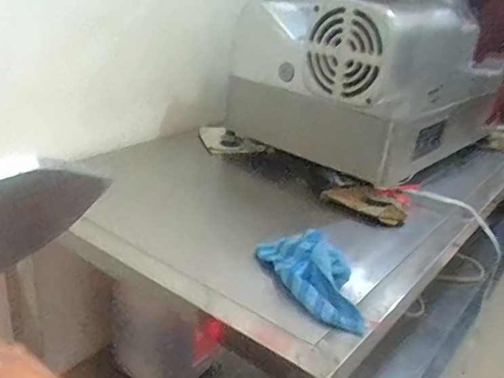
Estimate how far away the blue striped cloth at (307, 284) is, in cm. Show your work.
Edges: (274, 241), (361, 335)
Real span ≈ 16.6 cm
Span in pixels = sqrt((361 - 274)^2 + (335 - 241)^2) = 128 px
Focal length ≈ 520 px
Depth = focal length * real span / span in pixels = 520 * 16.6 / 128 = 67.4 cm
